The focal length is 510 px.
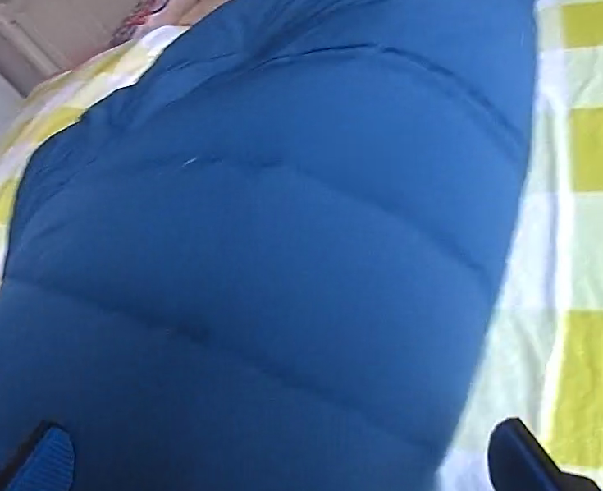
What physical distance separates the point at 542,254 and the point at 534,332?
0.036 meters

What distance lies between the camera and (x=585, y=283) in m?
0.178

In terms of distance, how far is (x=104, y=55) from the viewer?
645 mm

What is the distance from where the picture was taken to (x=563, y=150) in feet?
0.722

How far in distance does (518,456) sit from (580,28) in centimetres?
28.0

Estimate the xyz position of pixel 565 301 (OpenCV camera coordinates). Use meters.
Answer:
(0.104, 0.020, 0.179)

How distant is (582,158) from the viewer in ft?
0.695

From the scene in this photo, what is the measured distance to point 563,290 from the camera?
18.2 cm

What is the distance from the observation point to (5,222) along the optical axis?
19.54 inches

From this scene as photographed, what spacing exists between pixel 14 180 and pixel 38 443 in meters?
0.534

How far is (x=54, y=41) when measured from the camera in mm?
1664

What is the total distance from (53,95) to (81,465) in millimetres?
669

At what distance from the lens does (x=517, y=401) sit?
16.7cm

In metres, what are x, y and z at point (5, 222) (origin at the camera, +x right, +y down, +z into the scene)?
(-0.328, -0.031, 0.495)

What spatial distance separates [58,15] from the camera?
1536 millimetres

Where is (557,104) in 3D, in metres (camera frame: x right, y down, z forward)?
(0.136, -0.077, 0.238)

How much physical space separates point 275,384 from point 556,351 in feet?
0.383
